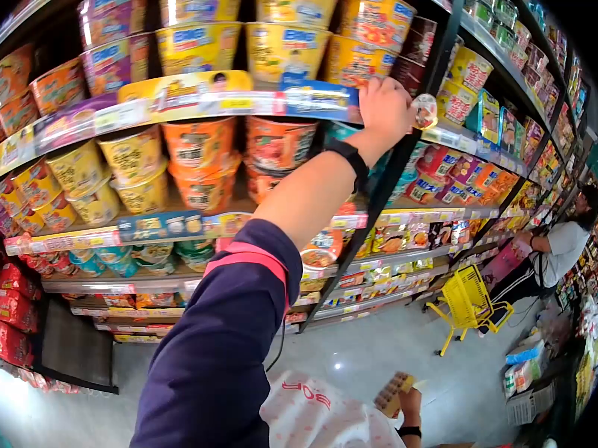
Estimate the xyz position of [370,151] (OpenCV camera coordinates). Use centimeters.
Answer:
(9.4, -9.5, 27.9)

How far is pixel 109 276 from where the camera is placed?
0.556m

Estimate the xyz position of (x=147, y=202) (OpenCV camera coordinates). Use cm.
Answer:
(-31.0, -4.9, 39.8)

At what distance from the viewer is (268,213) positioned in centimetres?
24.7

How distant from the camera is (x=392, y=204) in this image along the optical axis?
2.021ft

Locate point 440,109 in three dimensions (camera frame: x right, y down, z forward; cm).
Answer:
(36.5, -29.3, 44.9)

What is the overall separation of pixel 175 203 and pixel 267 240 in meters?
0.383

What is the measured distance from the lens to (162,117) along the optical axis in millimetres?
255

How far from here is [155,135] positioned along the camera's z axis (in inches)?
12.90

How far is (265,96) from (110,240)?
1.486 ft

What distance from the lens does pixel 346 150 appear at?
0.865 ft

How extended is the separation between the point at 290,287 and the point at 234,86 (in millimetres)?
278

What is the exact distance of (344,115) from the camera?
1.116 feet

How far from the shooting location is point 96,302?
2.216ft

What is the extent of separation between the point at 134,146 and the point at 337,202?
1.112 ft

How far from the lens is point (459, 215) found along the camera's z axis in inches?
28.31

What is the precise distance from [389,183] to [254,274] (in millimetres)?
411

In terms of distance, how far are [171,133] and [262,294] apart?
301 millimetres
